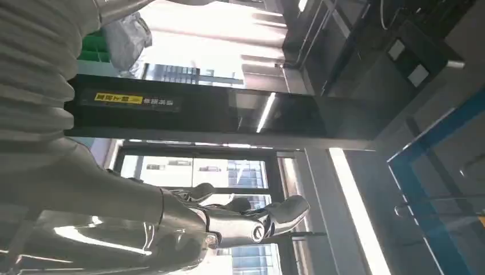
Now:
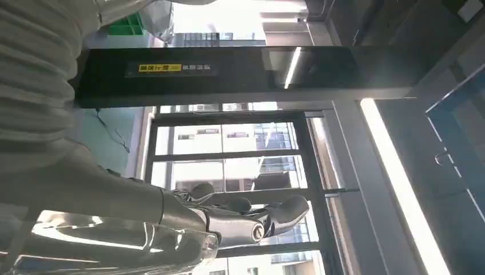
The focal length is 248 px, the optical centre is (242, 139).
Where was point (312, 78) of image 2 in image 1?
[278, 123]
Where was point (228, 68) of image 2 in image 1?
[192, 106]
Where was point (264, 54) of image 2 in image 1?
[230, 96]
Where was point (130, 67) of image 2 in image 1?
[86, 94]
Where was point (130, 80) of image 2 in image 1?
[83, 108]
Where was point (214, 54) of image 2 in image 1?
[179, 90]
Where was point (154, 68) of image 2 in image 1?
[112, 98]
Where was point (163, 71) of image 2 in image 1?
[121, 103]
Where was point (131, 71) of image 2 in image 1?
[86, 98]
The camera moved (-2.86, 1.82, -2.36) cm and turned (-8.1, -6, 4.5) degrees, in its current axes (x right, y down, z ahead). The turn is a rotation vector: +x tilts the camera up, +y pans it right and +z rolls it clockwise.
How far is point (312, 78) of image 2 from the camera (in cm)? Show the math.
Same point in image 1: (278, 123)
Lens distortion: small
Without the rotation = (278, 123) rotated by (8.1, 6, -4.5) degrees = (303, 83)
Parallax in x = 303 − 312 = -9 px, too small to triangulate
Depth ≈ 55.2 cm
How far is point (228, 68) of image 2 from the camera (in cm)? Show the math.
Same point in image 1: (192, 106)
Lens distortion: small
Without the rotation = (192, 106) rotated by (8.1, 6, -4.5) degrees = (214, 73)
Parallax in x = 214 − 228 = -14 px
Pixels from centre = 214 − 242 = -28 px
Depth = (focal length × move right − pixels from centre × move ahead) ÷ parallax = (248 × (-2.86) − (-28) × (-2.36)) ÷ (-14) = (-709.28 − 66.08) ÷ (-14) = -775.36 ÷ (-14) = 55.4 cm
